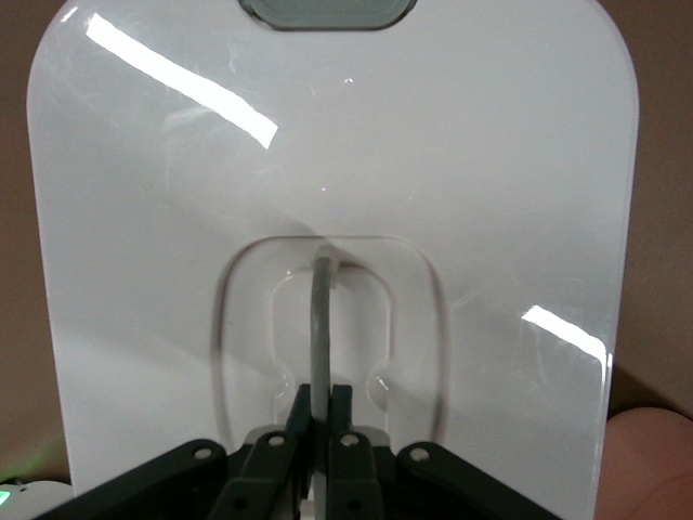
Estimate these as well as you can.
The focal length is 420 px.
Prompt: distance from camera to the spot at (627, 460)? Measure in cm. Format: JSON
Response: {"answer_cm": 33.8}

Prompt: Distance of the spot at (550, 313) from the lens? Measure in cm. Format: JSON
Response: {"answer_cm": 16.2}

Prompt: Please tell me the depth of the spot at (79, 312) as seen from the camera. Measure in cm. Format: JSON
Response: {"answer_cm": 16.8}

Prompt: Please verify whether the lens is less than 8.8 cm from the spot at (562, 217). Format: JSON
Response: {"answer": false}

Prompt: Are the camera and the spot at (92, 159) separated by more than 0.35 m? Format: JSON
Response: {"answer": false}

